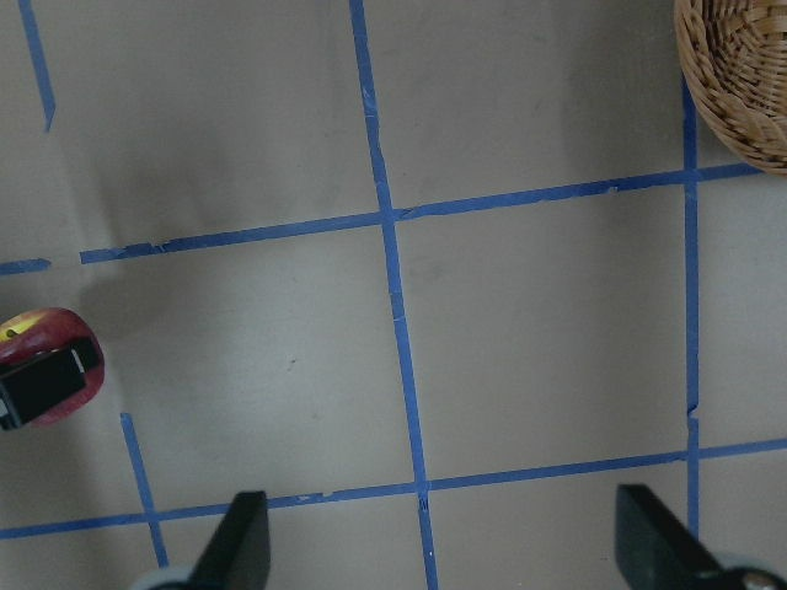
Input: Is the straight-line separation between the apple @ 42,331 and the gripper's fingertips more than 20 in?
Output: No
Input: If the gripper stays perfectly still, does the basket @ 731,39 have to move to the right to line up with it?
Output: No
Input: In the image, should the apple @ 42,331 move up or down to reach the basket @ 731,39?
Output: up
